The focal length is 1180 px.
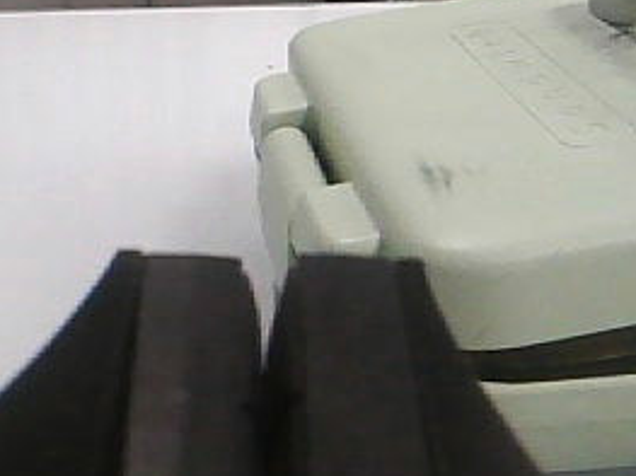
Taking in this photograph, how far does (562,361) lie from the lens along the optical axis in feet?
1.268

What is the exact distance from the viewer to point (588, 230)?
0.364 metres

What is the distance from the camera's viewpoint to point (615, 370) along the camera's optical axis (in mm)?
382

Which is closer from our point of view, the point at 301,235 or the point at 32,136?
the point at 301,235

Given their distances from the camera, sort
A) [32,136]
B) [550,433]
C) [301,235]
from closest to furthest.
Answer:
[550,433], [301,235], [32,136]

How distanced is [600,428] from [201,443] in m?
0.315

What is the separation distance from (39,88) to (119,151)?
0.391 feet

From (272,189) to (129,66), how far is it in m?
0.342

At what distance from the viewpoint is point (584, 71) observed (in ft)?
1.514

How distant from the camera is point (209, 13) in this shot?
905 millimetres

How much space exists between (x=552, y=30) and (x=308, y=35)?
0.374 ft

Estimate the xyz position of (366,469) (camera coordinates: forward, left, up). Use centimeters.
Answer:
(8.4, -0.3, -1.5)

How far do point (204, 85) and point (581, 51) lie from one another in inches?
13.32

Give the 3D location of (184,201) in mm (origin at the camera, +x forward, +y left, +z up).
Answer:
(611, 68, 18)

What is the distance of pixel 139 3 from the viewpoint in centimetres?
160.0

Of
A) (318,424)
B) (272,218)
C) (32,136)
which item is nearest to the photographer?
(318,424)

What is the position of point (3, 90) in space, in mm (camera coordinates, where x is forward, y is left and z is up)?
(750, 202, 94)

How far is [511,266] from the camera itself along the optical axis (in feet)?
1.181

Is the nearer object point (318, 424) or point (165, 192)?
point (318, 424)

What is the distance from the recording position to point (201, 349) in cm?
10.0

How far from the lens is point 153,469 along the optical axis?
84 mm

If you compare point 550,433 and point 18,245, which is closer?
point 550,433

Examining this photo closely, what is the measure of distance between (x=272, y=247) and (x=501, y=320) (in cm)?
15.1
